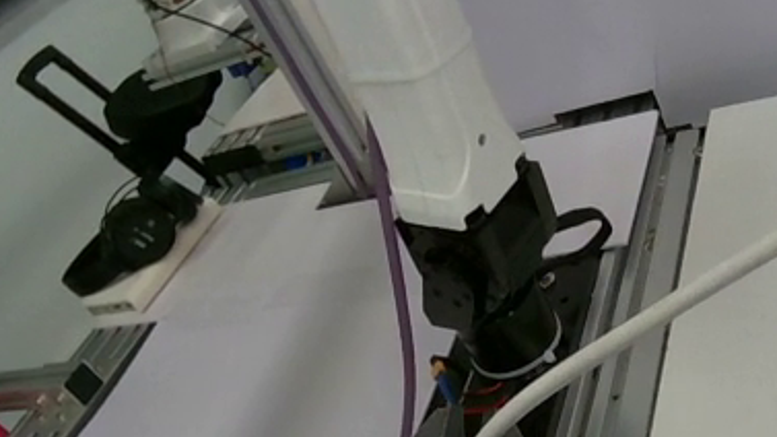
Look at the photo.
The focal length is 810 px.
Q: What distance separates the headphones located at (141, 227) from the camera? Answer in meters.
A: 0.840
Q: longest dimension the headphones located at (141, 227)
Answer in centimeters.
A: 15.0
